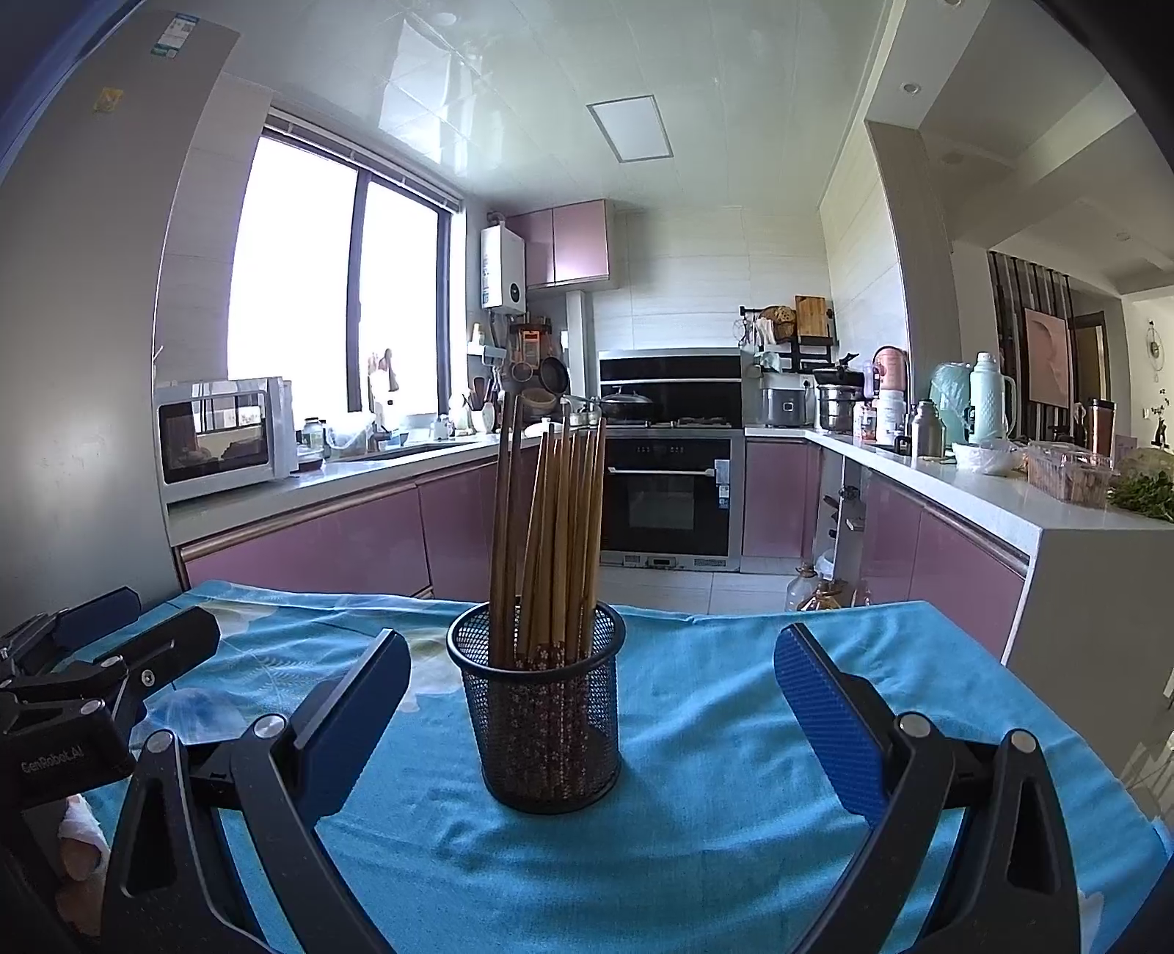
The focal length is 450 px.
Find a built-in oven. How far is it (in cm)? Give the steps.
Position in the image: (668, 492)
Edges: (669, 568), (676, 428)
Apparent size = sqrt((676 - 669)^2 + (568 - 428)^2) = 140 px
Real size ≈ 77.6 cm
Depth = focal length * real size / apparent size = 450 * 77.6 / 140 = 249.4 cm
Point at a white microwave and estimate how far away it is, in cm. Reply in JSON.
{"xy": [221, 437], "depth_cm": 74.4}
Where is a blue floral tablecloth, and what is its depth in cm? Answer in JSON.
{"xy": [734, 808], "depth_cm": 19.4}
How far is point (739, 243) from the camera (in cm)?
245.6
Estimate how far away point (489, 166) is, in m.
1.889
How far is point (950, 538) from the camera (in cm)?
60.1
